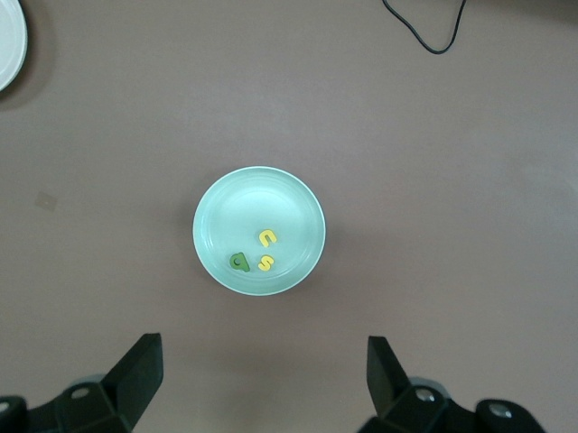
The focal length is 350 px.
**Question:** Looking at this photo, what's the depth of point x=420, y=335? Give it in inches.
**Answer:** In camera coordinates, point x=420, y=335 has a depth of 23.3in.

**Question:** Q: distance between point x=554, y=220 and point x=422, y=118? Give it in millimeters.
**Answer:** A straight line from point x=554, y=220 to point x=422, y=118 would be 285mm long.

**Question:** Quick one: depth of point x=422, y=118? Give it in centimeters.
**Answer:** Measured from the camera, point x=422, y=118 is 53.9cm away.

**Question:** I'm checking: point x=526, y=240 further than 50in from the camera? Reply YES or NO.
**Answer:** NO

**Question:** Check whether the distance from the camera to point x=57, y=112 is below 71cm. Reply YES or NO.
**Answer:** YES

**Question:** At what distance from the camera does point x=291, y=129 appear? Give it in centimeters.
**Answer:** Relative to the camera, point x=291, y=129 sits at a depth of 53.1cm.

